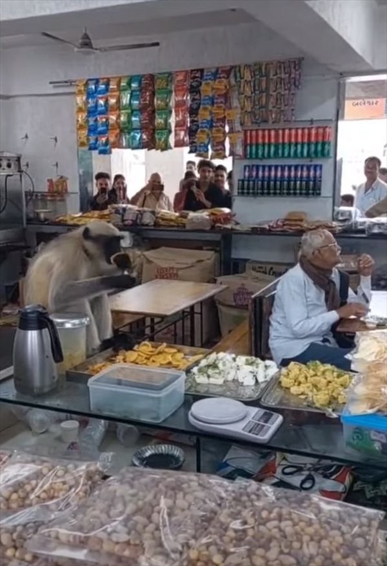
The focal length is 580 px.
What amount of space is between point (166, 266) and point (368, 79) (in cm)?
265

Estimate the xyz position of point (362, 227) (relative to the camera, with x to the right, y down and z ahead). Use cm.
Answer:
(157, -51, 537)

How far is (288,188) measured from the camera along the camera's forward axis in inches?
229

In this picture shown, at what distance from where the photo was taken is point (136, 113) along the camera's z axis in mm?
5973

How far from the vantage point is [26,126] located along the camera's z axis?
7.09m

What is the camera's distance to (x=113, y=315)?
409cm

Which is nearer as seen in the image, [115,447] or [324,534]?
[324,534]

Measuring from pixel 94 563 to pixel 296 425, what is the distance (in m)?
0.88

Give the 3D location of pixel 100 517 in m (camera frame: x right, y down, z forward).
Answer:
(-0.16, 0.40, 0.99)

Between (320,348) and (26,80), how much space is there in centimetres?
549

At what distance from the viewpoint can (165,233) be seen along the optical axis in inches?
248

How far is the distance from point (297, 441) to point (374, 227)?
13.2 feet

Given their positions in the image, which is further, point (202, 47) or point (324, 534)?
point (202, 47)

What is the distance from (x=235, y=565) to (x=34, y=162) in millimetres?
6797

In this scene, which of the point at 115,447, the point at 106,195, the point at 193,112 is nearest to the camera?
the point at 115,447

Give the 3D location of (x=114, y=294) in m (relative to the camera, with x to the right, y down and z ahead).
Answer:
(-0.56, 0.08, 4.08)

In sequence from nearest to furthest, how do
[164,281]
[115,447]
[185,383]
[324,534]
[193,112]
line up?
[324,534], [185,383], [115,447], [164,281], [193,112]

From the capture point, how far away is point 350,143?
5.89 metres

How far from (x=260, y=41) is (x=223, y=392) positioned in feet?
15.4

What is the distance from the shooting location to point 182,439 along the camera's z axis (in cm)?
278

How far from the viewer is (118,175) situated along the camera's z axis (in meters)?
7.16

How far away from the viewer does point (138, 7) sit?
300cm

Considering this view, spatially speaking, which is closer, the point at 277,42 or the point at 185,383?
the point at 185,383
